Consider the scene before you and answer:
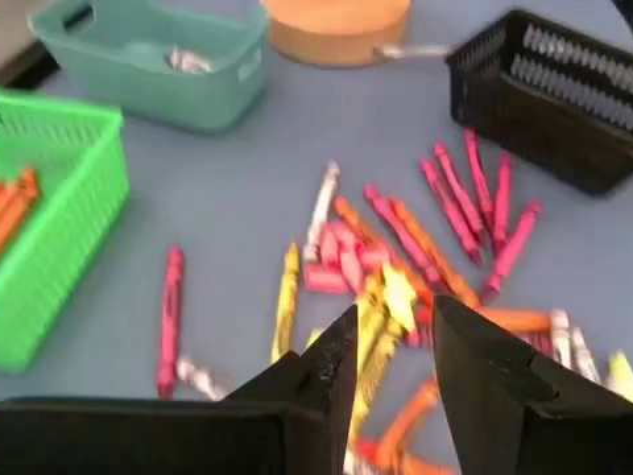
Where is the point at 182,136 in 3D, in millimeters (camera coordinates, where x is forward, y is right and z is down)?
(327, -99, -75)

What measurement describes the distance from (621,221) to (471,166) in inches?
4.23

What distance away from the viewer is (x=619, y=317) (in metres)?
0.236

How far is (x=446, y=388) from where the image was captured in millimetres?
86

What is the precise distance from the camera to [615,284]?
0.249m

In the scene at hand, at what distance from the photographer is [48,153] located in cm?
28.6

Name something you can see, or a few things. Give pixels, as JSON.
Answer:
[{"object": "green tray", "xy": [12, 238]}, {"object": "teal tray", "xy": [157, 53]}, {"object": "black basket", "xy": [565, 99]}]

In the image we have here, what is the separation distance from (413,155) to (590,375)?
0.600 ft

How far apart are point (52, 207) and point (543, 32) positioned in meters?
0.368

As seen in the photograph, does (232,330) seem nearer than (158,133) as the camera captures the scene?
Yes

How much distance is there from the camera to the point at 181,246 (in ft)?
0.887

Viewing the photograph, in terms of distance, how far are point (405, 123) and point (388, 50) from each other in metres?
0.082

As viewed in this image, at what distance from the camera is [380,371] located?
0.216 meters

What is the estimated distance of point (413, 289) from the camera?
9.45 inches

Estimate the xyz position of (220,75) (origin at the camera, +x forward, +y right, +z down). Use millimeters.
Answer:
(287, -63, -107)

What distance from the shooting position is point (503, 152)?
1.034 ft

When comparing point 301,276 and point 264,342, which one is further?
point 301,276

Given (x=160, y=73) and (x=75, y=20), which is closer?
(x=160, y=73)
